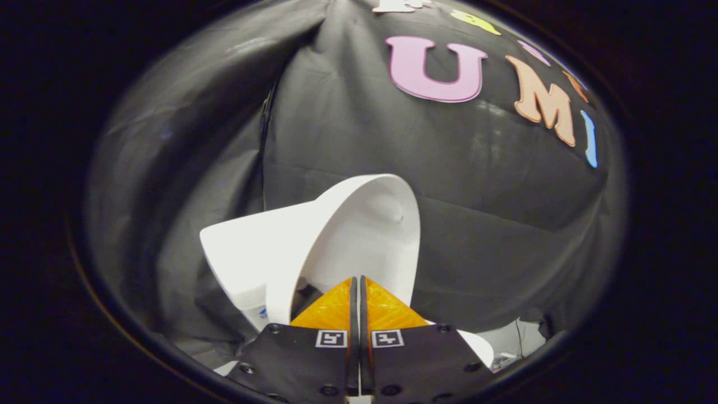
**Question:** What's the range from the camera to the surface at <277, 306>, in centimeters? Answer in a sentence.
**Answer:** The distance between the lens and the surface at <277, 306> is 9.8 centimeters.

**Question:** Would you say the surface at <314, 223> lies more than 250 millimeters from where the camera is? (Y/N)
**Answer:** N

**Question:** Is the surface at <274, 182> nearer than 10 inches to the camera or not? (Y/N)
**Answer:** N

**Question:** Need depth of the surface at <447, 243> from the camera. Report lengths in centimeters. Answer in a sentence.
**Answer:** From the lens, the surface at <447, 243> is about 49.0 centimeters away.

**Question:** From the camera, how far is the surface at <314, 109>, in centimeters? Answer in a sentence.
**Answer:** Along the camera's viewing axis, the surface at <314, 109> is 46.3 centimeters out.

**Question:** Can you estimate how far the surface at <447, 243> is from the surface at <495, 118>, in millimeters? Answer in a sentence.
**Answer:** The actual distance between the surface at <495, 118> and the surface at <447, 243> is close to 434 millimeters.

